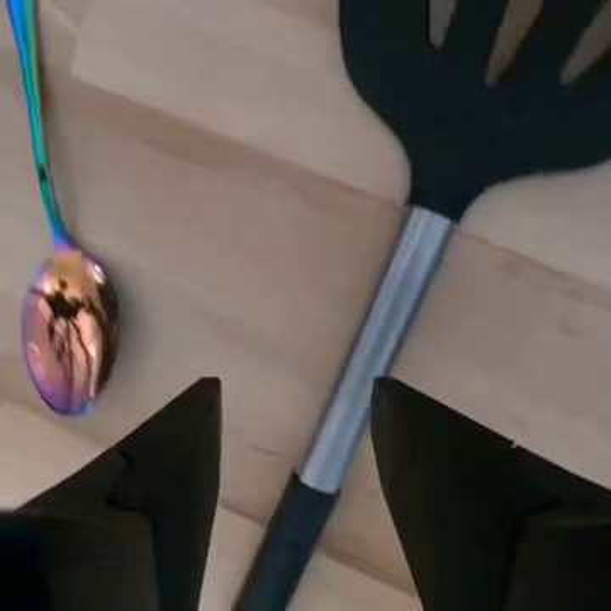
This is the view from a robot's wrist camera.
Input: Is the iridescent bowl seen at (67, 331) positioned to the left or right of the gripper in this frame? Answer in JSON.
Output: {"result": "left"}
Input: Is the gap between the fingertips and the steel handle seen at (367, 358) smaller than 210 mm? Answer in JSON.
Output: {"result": true}
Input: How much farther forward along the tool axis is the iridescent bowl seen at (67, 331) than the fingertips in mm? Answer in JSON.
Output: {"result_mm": 95}
